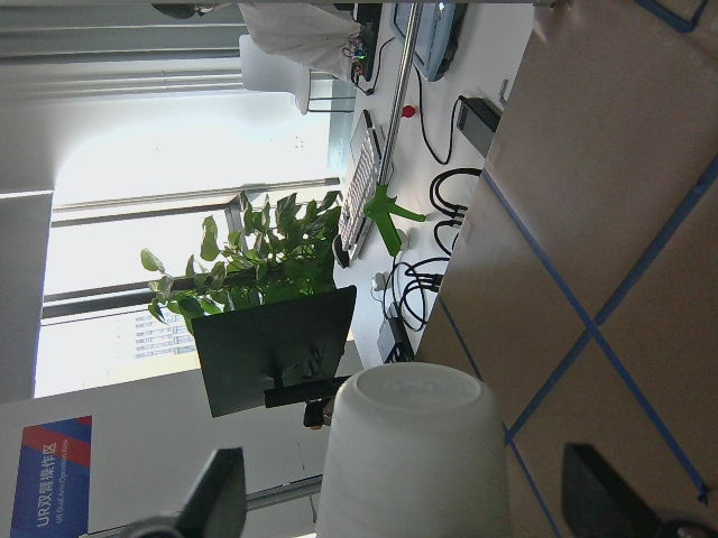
In this picture, how far from the camera is pixel (660, 482) (centimetres)? Approx. 43.5 centimetres
In this picture, how far from the camera is pixel (298, 34) (centimetres)? Approx. 142.4 centimetres
In this picture, how far from the camera is pixel (244, 498) (centimetres)? Approx. 14.9 centimetres
In this picture, how far from the camera is pixel (298, 494) (centimetres)? Approx. 123.6 centimetres
In this picture, how far from the camera is pixel (598, 521) (centimetres)? Approx. 12.3 centimetres
